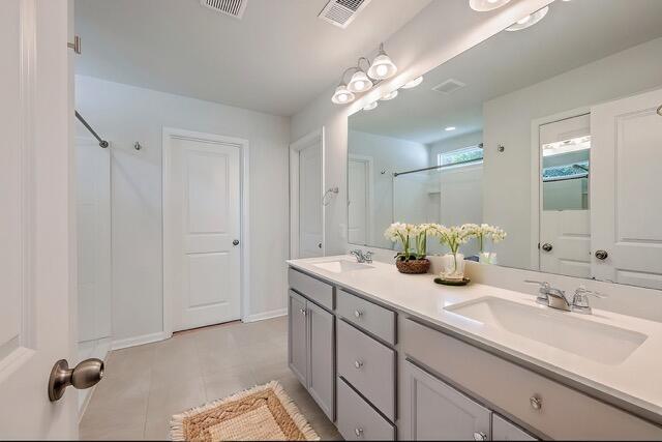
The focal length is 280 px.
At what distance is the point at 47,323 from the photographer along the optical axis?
1.61 ft

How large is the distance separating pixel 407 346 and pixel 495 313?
412mm

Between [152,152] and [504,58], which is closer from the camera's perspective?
[504,58]

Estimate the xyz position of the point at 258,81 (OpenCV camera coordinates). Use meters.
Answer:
(-0.64, -1.22, 2.45)

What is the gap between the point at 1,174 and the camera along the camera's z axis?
41 centimetres

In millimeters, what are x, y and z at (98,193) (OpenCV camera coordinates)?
(-1894, -228, 2275)

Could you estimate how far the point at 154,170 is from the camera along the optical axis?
2596 mm

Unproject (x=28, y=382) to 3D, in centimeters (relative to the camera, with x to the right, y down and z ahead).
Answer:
(-46, 25, 43)

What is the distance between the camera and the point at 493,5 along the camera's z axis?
123cm

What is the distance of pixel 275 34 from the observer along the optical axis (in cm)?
185

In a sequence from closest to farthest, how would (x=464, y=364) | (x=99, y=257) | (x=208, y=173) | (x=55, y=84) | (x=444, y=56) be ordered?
(x=55, y=84)
(x=464, y=364)
(x=444, y=56)
(x=99, y=257)
(x=208, y=173)

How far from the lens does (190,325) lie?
285cm

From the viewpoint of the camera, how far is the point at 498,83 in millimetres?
1341

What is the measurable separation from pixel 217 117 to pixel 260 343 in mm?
2282

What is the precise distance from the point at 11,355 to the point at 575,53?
5.83 feet

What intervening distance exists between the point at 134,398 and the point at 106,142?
6.37 feet

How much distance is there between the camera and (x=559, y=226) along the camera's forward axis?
115 cm

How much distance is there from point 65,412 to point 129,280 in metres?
2.38

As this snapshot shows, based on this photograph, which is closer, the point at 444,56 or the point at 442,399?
the point at 442,399

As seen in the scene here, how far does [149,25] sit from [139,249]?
1798 mm

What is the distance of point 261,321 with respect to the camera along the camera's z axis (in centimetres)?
311

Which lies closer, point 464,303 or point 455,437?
point 455,437

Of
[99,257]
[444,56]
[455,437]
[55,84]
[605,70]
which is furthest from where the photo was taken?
[99,257]
